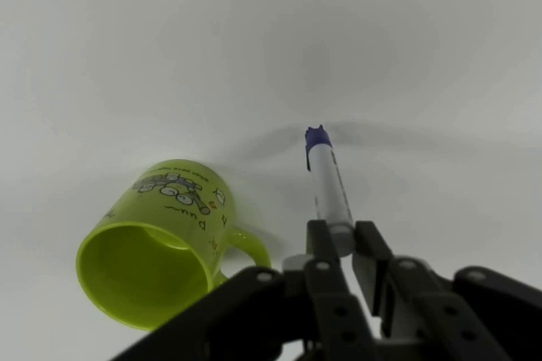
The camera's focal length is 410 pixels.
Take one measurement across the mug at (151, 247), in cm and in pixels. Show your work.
Actual size: about 12.4 cm
Endpoints: (81, 286), (234, 203)
Size in the image = sqrt((234 - 81)^2 + (286 - 203)^2) = 174 px
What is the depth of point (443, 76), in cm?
28.7
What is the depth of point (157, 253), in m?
0.340
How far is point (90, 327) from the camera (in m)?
0.424
